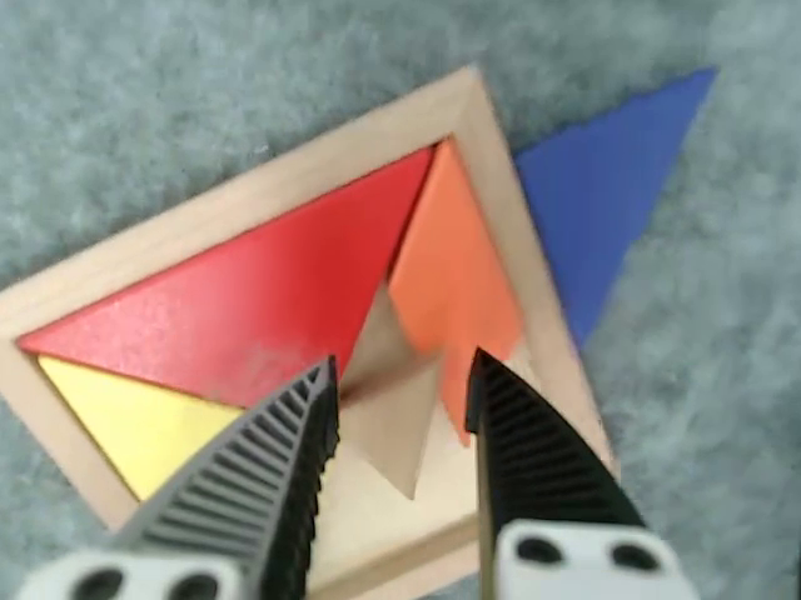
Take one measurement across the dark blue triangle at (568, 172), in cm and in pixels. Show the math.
Actual span ≈ 2.7 cm
Edge pixels: (522, 151), (650, 210)
Apparent span = √((650 − 522)² + (210 − 151)²) = 141 px
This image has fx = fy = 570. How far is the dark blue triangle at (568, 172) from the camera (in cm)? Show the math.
Distance = focal length × actual span / apparent span = 570 × 2.7 / 141 = 10.9 cm
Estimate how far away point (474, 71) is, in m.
0.094
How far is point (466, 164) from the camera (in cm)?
9.9
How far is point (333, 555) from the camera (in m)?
0.145
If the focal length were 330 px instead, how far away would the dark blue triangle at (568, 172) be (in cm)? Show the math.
Distance = focal length × actual span / apparent span = 330 × 2.7 / 141 = 6.3 cm
